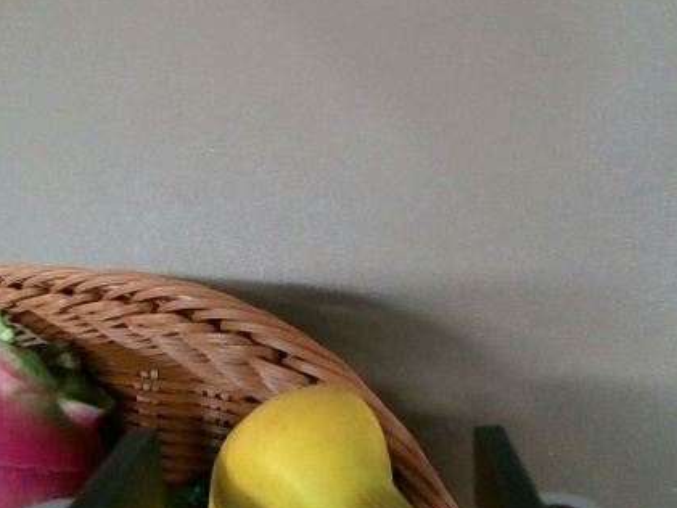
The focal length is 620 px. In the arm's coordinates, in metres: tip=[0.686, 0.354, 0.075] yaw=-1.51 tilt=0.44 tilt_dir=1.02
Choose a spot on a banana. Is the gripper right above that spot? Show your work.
Banana: pixel (317, 505)
Spot straight below the gripper: (318, 450)
Offset right in the picture ≈ 0.019 m
Offset up in the picture ≈ 0.001 m
Picture right, in the arm's axes = (cos(yaw), sin(yaw)) = (cos(-1.51), sin(-1.51)) = (0.061, -0.998)
Picture up, in the arm's axes = (-sin(yaw), cos(yaw)) = (0.998, 0.061)
Move = offset right × picture right + offset up × picture up = 0.019 × (0.061, -0.998) + 0.001 × (0.998, 0.061) = (0.002, -0.019) m
Goal = tip + move = (0.686, 0.354) + (0.002, -0.019) = (0.688, 0.335) m
Distance to move = √(0.002² + (-0.019)²) = 0.019 m
Lined up (within 0.02 m)? 0.019 < 0.02, so yes
